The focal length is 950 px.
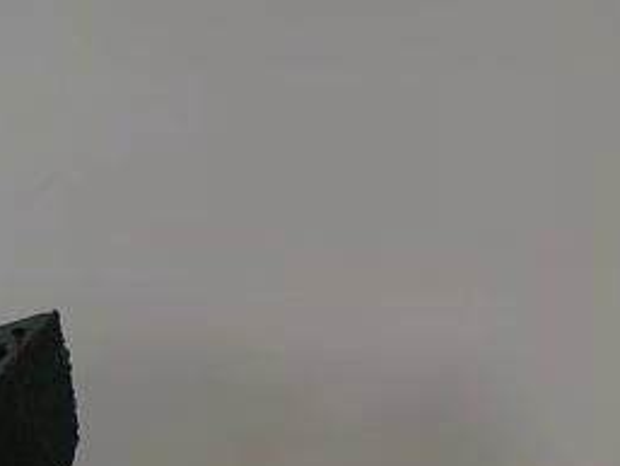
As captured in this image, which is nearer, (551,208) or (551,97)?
(551,208)

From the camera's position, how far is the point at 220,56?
18.06 inches

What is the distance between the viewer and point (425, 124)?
0.413 meters

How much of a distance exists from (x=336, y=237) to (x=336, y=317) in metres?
0.039

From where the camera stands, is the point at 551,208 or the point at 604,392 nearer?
the point at 604,392

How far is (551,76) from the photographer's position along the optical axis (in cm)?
42.6

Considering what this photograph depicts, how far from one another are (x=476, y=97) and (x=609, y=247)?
0.101m

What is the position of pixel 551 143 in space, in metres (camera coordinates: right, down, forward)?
(0.102, -0.038, 0.396)

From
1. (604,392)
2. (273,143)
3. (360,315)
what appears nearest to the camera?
(604,392)

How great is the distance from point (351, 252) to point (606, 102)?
0.454 feet

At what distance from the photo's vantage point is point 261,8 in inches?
19.02

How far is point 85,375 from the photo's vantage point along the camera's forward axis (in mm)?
341

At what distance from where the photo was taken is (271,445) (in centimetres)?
31.1

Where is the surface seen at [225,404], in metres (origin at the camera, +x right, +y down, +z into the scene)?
(-0.028, 0.059, 0.325)

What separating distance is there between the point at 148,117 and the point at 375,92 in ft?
0.326

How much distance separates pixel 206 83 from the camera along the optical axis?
44.7cm

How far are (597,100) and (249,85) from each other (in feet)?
0.507

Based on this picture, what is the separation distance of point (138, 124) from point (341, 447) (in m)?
0.189

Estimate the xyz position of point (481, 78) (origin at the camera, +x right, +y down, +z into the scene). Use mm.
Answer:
(77, -69, 430)

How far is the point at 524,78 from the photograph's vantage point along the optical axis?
16.80 inches

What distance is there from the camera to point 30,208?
402mm

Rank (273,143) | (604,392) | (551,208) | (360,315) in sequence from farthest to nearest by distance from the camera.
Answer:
1. (273,143)
2. (551,208)
3. (360,315)
4. (604,392)
